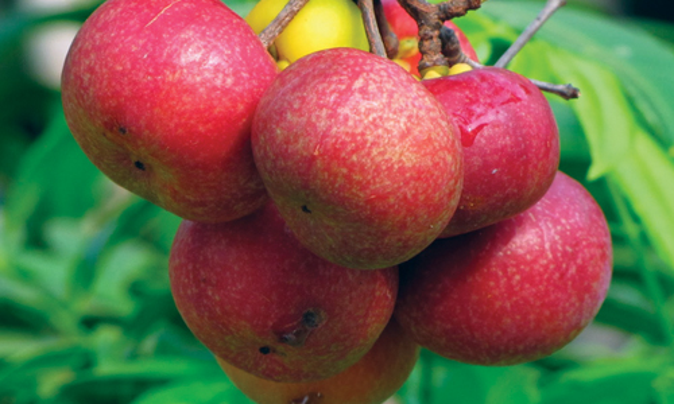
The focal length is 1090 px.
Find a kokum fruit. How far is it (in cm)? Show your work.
Position in the image: (277, 298)
Opposite edges: (171, 260), (376, 335)
Size in the image = √((376 - 171)² + (335 - 260)²) = 218 px
Real size ≈ 4.0 cm
Depth = focal length · real size / size in the image = 1090 · 4.0 / 218 = 20.0 cm
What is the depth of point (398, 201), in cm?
17.5
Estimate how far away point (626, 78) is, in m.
0.25
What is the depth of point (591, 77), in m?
0.26
